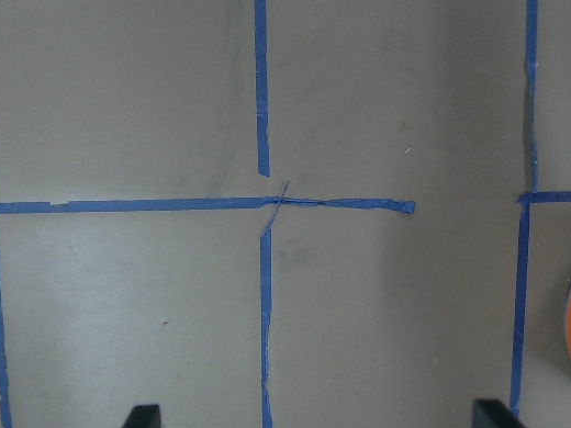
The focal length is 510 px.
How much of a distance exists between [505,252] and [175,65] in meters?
0.344

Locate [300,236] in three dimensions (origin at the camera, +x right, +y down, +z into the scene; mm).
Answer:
(13, 21, 465)

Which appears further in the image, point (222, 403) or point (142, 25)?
point (222, 403)

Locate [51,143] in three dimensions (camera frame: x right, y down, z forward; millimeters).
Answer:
(-205, -62, 444)

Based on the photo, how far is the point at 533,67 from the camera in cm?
46.1

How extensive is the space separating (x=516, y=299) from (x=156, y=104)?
1.234ft

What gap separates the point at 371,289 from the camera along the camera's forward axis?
0.474 meters

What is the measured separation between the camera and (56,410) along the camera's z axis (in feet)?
1.538

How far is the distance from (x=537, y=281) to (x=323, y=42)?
0.974 feet

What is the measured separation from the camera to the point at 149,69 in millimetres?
442

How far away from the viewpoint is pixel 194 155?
0.452 m

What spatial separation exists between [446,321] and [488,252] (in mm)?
74

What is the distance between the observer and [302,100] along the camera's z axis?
453 mm

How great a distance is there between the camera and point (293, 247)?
0.466 meters

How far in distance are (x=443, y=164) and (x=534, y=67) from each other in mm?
116

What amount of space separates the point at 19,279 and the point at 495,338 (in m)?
0.446

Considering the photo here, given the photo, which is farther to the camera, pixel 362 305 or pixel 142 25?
pixel 362 305

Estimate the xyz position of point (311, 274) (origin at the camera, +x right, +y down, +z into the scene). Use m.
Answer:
(0.024, 0.056, 0.469)

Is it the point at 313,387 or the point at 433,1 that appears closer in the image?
the point at 433,1

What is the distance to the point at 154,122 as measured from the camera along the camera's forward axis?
0.447 meters

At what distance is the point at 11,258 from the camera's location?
452 mm
